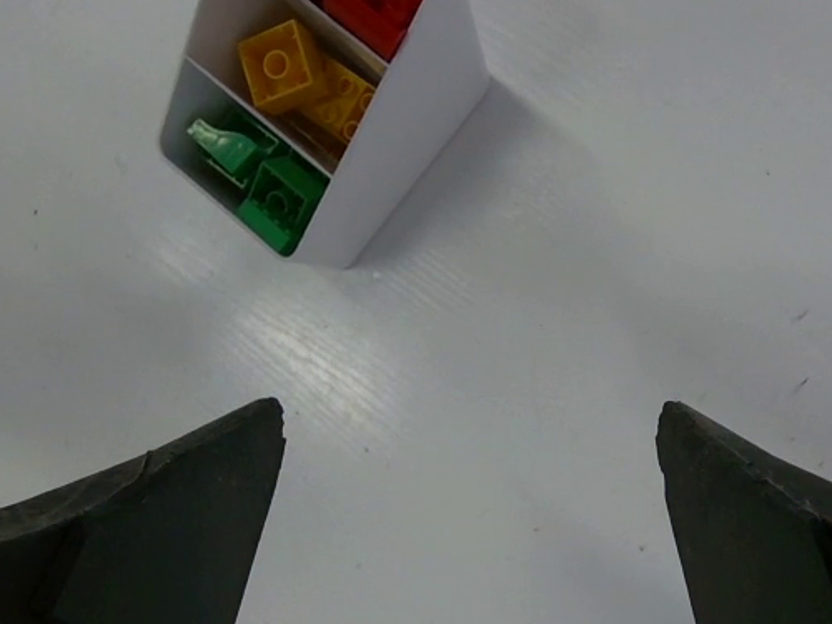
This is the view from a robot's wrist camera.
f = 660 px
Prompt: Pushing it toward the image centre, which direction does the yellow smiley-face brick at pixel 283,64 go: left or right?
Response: right

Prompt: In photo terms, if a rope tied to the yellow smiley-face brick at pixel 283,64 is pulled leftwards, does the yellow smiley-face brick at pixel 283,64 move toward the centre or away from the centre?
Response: away from the centre

